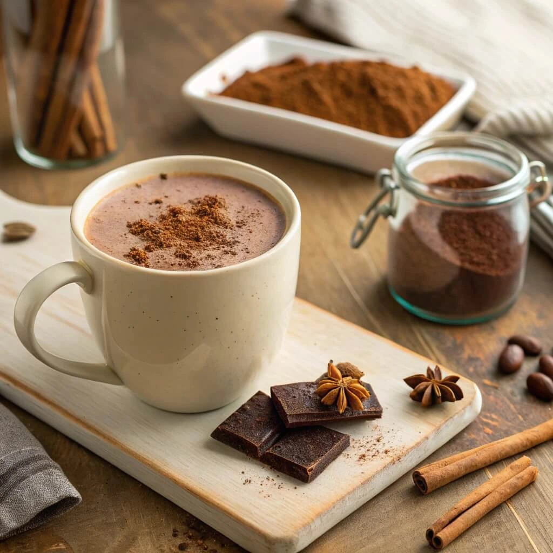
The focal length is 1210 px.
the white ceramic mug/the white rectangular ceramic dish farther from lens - The white rectangular ceramic dish.
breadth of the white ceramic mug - 10 centimeters.
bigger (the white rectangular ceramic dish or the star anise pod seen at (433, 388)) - The white rectangular ceramic dish.
